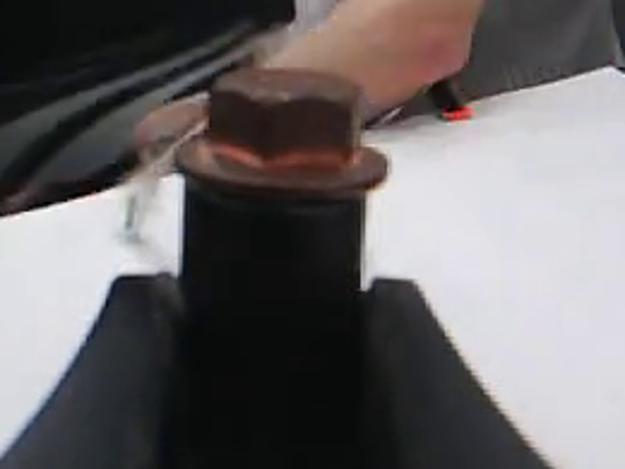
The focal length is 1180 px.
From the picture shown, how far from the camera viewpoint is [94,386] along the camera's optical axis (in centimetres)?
9.2

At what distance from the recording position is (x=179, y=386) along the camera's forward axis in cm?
10.2

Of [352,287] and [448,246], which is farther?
[448,246]

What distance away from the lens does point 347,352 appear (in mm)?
104

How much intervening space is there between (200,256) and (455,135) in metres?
0.583

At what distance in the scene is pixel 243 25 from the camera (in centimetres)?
16.9

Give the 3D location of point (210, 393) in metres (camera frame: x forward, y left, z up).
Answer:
(0.105, 0.009, -0.014)

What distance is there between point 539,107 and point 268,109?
623 mm

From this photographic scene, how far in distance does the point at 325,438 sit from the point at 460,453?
0.079 ft

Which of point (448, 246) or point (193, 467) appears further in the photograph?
point (448, 246)

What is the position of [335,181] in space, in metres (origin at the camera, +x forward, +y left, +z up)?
(0.100, -0.002, 0.004)

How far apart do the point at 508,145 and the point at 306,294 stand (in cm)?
56.5

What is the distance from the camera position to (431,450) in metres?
0.084

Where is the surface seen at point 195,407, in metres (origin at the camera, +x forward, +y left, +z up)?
(0.106, 0.010, -0.015)

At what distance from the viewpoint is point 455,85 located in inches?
28.26

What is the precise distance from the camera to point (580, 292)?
1.631 ft

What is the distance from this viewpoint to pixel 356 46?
637 mm

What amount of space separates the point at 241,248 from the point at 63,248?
0.522 metres

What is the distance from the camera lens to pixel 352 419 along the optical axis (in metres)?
0.106
